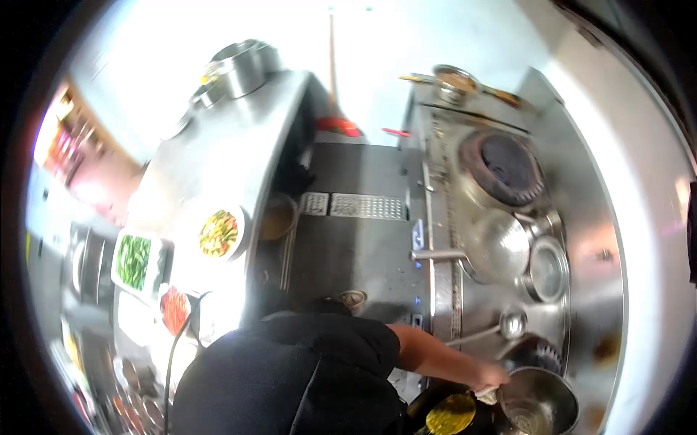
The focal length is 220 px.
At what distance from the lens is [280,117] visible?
47.90 inches

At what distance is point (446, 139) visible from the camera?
101.1 centimetres

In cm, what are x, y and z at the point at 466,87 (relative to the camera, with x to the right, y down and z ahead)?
(59.4, -85.1, 101.6)

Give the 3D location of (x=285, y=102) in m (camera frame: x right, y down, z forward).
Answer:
(-0.518, -0.843, 1.209)

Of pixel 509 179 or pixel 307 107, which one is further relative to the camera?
pixel 307 107

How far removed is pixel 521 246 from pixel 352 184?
1272 mm

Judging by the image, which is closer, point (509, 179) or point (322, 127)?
point (509, 179)

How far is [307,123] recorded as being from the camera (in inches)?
54.81

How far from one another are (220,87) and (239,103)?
7.07 inches

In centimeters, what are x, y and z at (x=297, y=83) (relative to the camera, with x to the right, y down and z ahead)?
(-44.8, -97.5, 117.5)

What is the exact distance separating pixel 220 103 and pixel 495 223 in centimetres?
165.6

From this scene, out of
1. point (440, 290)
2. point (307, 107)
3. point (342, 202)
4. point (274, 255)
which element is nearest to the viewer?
point (440, 290)

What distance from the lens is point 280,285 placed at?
3.997 ft

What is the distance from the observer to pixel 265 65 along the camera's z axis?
1002 millimetres

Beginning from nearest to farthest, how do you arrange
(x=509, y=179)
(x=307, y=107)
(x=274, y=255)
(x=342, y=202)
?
(x=509, y=179), (x=274, y=255), (x=307, y=107), (x=342, y=202)

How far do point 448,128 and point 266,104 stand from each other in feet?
3.698

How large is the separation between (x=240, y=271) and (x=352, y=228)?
1009 mm

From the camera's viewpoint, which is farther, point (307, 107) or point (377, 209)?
point (377, 209)

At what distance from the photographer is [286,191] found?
1.406 metres

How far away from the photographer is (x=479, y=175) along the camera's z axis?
32.91 inches

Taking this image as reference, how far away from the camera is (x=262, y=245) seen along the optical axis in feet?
3.745

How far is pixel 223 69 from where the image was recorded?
809 millimetres

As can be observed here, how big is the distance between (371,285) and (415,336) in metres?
1.156
